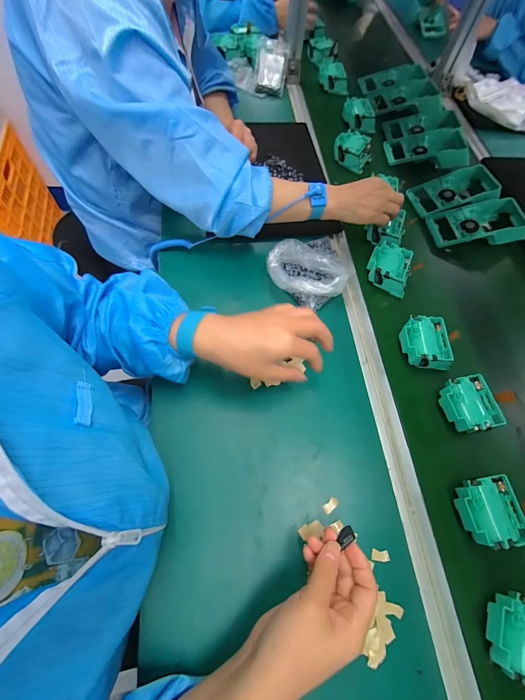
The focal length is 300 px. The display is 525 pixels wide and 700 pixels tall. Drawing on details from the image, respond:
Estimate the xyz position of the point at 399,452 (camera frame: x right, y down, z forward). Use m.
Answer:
(0.185, 0.138, 0.392)

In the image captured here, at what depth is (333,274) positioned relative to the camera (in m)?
0.459

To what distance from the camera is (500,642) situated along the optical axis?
0.284 meters

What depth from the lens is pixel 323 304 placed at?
0.489 m

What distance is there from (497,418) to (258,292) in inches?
15.90

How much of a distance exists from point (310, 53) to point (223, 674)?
1372mm

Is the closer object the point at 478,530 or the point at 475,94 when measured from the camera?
the point at 478,530

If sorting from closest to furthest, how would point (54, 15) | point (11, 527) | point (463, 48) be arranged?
point (11, 527)
point (54, 15)
point (463, 48)

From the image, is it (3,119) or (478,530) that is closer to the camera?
(478,530)

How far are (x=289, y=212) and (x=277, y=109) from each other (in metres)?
0.529

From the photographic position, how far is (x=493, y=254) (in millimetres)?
604

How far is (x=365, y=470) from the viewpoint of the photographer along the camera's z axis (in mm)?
390

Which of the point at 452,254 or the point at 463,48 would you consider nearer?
the point at 452,254

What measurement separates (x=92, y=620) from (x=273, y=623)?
0.139 metres

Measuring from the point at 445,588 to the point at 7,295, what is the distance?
50.8 centimetres

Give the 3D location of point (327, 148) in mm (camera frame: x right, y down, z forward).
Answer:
(208, -631, 952)

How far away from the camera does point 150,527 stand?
0.261 metres

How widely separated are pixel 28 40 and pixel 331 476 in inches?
26.54

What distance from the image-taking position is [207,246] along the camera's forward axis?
54.6cm

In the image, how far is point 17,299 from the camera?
0.233 m

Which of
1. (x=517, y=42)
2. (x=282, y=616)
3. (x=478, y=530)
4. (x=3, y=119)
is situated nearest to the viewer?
(x=282, y=616)

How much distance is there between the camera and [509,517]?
335 mm

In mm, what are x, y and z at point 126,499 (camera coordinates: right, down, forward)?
(-112, 124, 251)
